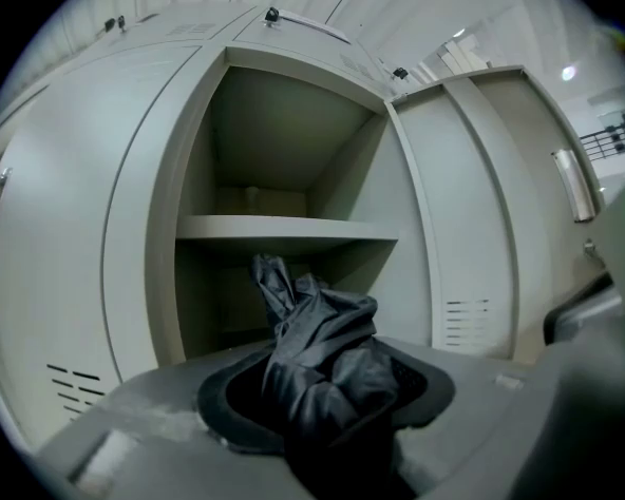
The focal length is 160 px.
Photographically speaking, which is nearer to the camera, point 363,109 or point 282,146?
point 363,109

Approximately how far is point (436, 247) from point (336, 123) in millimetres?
261

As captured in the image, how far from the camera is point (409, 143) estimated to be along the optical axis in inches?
6.79

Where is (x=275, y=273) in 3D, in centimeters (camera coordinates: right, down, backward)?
(-3.2, 2.0, -13.2)

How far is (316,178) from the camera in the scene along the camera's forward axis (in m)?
0.451

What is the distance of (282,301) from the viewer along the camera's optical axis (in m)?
0.117

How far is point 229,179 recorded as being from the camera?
1.288 ft

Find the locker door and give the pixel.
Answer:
(475, 206)

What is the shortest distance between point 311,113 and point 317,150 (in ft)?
0.338

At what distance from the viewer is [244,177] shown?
399mm

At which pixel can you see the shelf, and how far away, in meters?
(286,229), 0.148 meters

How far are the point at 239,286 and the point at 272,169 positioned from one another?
33.4 cm

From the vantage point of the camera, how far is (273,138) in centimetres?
27.3

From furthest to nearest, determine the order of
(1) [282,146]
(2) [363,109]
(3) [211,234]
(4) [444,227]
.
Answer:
(1) [282,146] > (2) [363,109] > (4) [444,227] > (3) [211,234]

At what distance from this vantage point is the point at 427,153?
16.7cm

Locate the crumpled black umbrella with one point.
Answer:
(322,353)

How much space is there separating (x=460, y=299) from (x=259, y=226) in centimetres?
23.2

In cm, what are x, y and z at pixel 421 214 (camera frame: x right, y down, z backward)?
(12.7, -4.2, -16.2)

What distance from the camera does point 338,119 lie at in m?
0.233

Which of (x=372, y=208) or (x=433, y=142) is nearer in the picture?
(x=433, y=142)
